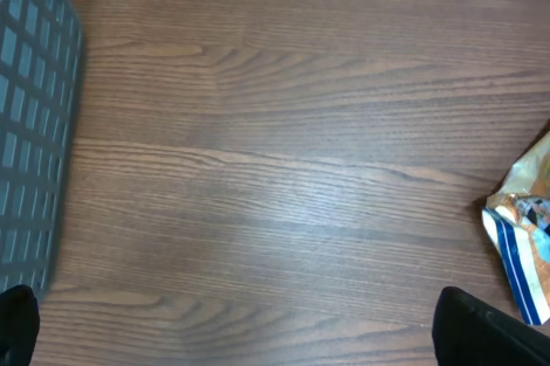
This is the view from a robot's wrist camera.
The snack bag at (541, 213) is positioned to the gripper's right.
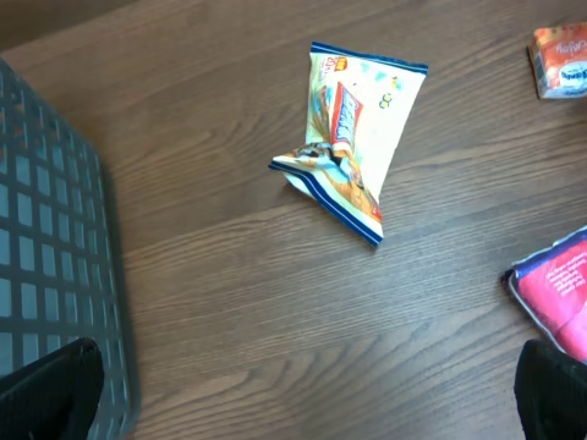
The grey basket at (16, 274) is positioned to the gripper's left.
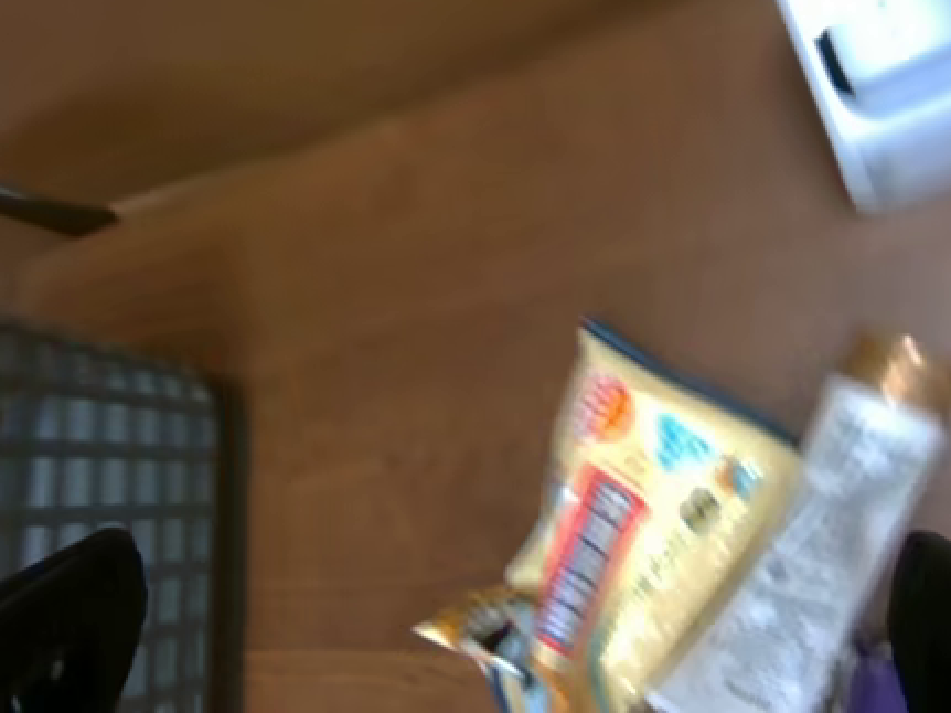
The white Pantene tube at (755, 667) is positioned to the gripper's right.
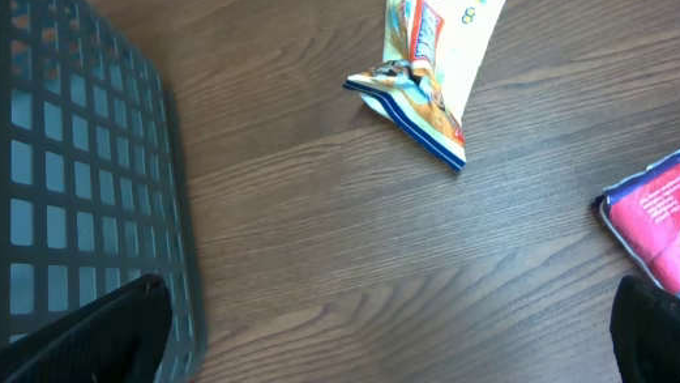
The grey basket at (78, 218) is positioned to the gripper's left.
